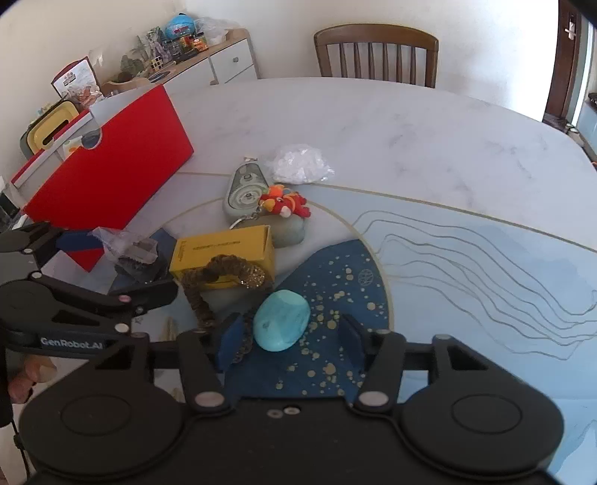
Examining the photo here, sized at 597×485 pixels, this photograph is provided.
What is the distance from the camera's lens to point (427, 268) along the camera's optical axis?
0.595 feet

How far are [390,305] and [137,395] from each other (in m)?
0.16

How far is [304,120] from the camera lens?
33.6 cm

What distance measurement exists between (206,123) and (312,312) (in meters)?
0.36

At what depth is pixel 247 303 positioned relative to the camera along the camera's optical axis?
0.19m

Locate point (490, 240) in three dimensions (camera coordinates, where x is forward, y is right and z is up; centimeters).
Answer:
(18.3, 16.1, 1.1)

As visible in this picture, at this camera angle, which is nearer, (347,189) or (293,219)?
(293,219)

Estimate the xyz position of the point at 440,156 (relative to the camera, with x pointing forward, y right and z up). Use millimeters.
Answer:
(251, 157, 103)

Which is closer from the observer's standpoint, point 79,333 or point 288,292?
point 79,333

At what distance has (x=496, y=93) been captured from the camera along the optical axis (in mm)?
743

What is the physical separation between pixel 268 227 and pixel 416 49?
987 millimetres

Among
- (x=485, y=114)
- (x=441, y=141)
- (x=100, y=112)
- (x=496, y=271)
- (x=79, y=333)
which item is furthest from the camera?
(x=100, y=112)

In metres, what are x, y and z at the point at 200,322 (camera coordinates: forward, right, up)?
(0.183, -0.064, -0.048)

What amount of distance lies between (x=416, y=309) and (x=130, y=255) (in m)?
0.20

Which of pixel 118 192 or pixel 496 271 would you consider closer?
pixel 496 271

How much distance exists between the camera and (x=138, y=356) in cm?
7.0

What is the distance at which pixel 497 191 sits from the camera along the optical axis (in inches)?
8.27

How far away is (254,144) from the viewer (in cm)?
31.9

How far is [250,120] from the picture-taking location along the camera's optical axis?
36.5cm

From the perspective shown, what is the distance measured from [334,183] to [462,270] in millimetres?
137

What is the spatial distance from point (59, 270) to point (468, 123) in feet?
1.86

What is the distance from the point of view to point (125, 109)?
0.23 meters

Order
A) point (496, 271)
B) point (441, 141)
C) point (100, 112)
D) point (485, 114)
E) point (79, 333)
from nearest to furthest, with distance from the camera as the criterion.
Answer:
point (79, 333) < point (496, 271) < point (441, 141) < point (485, 114) < point (100, 112)
